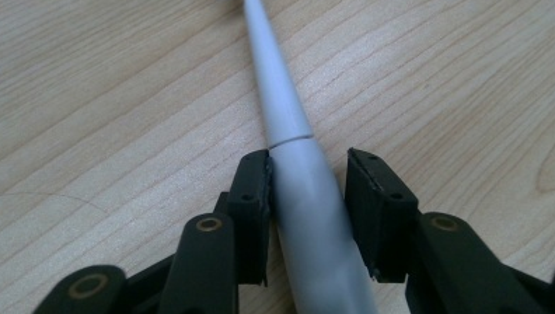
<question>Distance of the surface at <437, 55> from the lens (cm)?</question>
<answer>12</answer>
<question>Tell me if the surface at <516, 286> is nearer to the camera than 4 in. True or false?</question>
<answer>true</answer>
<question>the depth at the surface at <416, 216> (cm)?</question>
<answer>7</answer>
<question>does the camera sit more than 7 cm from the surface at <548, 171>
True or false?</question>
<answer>true</answer>
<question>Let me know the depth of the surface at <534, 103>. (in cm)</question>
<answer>12</answer>
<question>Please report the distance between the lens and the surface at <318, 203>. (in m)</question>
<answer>0.08</answer>
